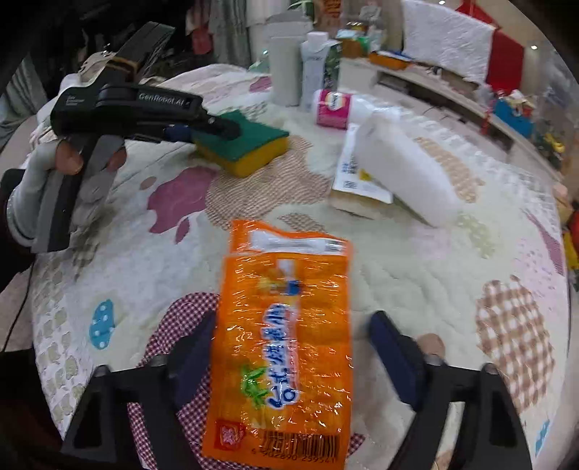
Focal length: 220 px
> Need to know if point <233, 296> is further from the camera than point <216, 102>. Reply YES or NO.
NO
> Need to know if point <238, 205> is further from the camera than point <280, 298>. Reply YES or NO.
YES
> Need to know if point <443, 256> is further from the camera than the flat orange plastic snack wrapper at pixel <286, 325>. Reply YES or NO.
YES
